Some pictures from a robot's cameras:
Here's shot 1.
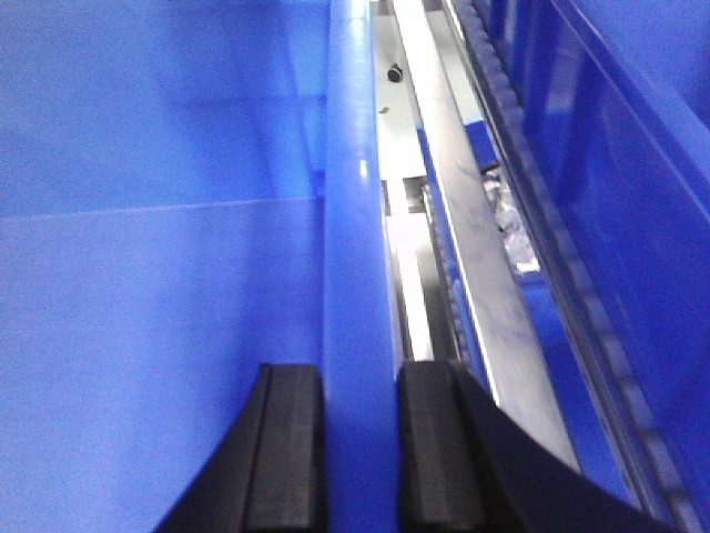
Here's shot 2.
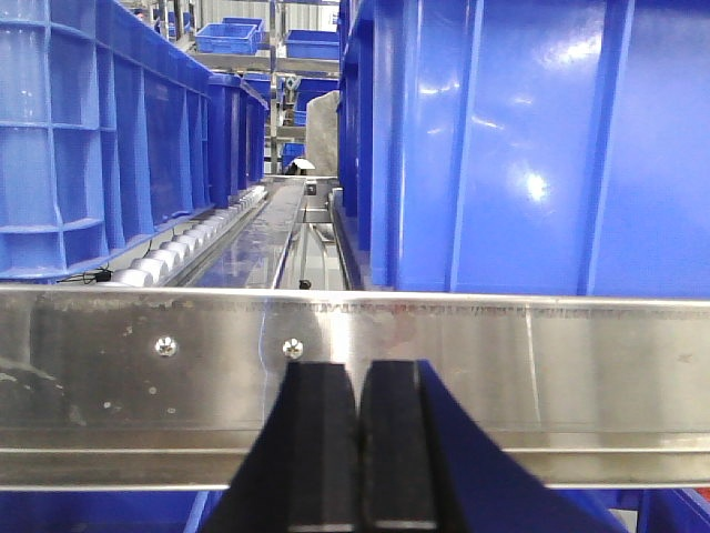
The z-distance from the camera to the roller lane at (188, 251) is 477 mm.
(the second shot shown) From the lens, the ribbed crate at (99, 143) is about 331 mm away.
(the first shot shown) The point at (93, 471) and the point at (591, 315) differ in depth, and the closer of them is the point at (93, 471).
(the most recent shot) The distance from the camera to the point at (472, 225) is 264 mm.
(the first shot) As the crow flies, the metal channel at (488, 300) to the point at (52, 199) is 285 mm.
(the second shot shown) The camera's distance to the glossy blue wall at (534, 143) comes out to 257 mm.
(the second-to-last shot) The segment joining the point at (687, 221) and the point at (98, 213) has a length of 330 mm.
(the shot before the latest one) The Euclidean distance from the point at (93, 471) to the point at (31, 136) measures 184 mm.
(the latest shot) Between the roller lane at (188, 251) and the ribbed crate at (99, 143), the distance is 160 mm.
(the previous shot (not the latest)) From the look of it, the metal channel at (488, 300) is 359 mm from the camera.
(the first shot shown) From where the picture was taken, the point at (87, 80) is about 273 mm away.
